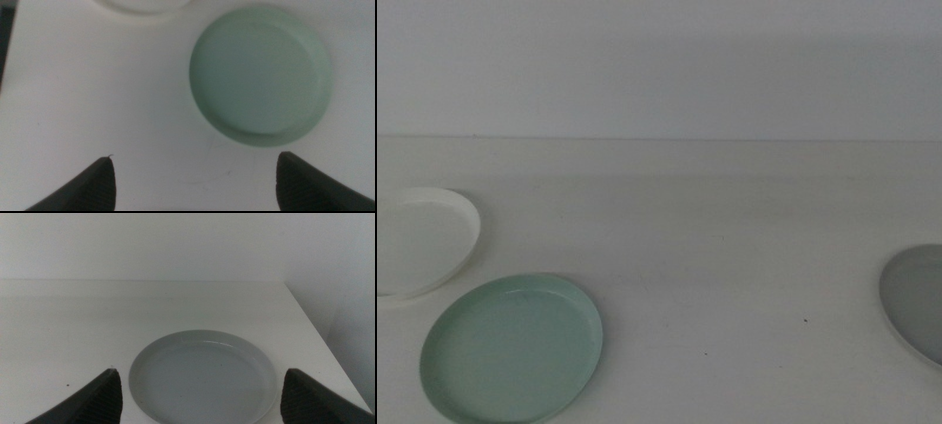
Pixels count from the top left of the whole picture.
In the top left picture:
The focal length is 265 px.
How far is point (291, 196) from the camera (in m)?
0.103
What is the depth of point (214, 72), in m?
0.345
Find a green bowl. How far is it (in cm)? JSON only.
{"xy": [261, 74], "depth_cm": 35.1}
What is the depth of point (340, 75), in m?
0.362
